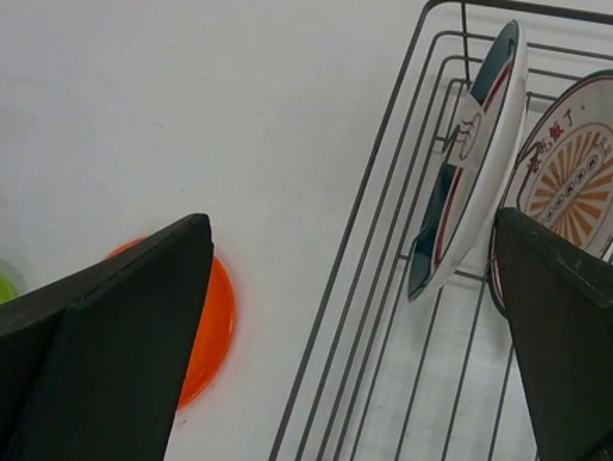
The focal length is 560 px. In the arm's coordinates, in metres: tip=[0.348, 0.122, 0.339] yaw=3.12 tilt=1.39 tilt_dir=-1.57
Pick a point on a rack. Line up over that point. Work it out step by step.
Rack: at (407, 388)
Spot straight below the gripper: (428, 377)
Error right in the image ≈ -0.016 m
Error up in the image ≈ -0.007 m
Image right, in the arm's axes = (cos(yaw), sin(yaw)) = (cos(3.12), sin(3.12)) = (-1.000, 0.022)
Image up, in the arm's axes = (-sin(yaw), cos(yaw)) = (-0.022, -1.000)
Move = error right * image right + error up * image up = -0.016 * (-1.000, 0.022) + (-0.007) * (-0.022, -1.000) = (0.016, 0.007) m
New position = tip + move = (0.348, 0.122) + (0.016, 0.007) = (0.364, 0.129) m
Distance to move = sqrt(0.016^2 + 0.007^2) = 0.017 m
Lined up before moving (within 0.02 m)? 0.017 < 0.02, so yes
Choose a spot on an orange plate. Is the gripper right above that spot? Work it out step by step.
Orange plate: at (219, 311)
Spot straight below the gripper: (428, 377)
Error right in the image ≈ -0.168 m
Error up in the image ≈ 0.053 m
Image right, in the arm's axes = (cos(yaw), sin(yaw)) = (cos(3.12), sin(3.12)) = (-1.000, 0.022)
Image up, in the arm's axes = (-sin(yaw), cos(yaw)) = (-0.022, -1.000)
Move = error right * image right + error up * image up = -0.168 * (-1.000, 0.022) + 0.053 * (-0.022, -1.000) = (0.167, -0.057) m
New position = tip + move = (0.348, 0.122) + (0.167, -0.057) = (0.515, 0.065) m
Distance to move = sqrt(0.167^2 + (-0.057)^2) = 0.176 m
Lined up (within 0.02 m)? 0.176 >= 0.02, so no
